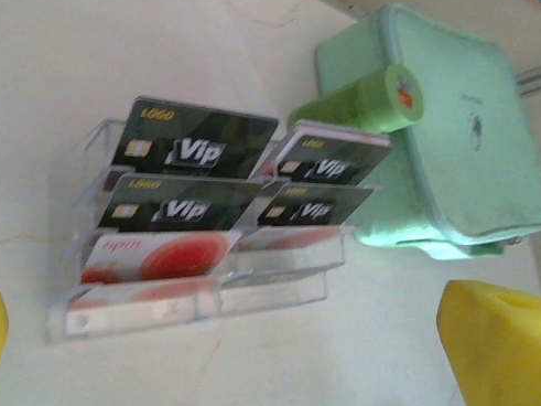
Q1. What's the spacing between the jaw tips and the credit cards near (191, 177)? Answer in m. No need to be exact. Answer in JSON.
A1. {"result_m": 0.12}

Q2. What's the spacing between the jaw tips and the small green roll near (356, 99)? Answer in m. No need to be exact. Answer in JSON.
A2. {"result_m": 0.28}

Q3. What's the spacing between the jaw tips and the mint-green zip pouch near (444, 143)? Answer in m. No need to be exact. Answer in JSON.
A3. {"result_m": 0.36}

